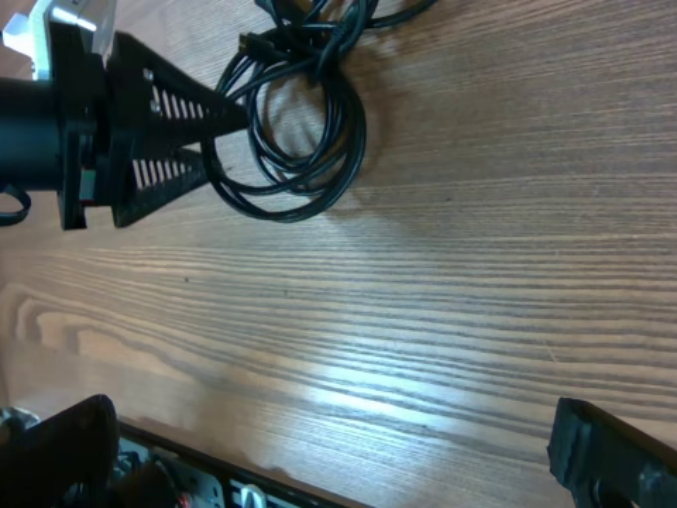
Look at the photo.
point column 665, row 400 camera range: 24.1 centimeters
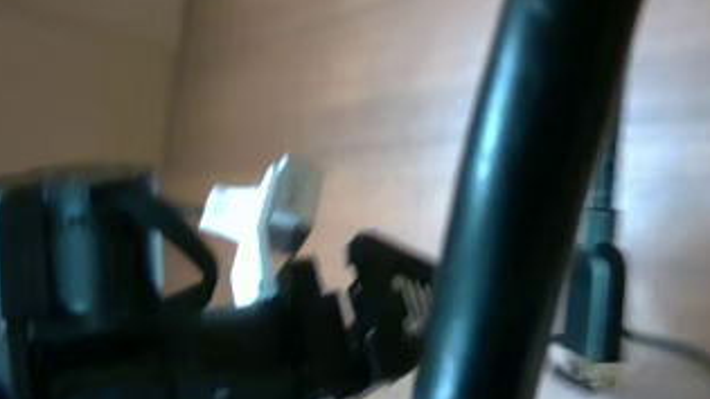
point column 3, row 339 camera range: 28.2 centimeters
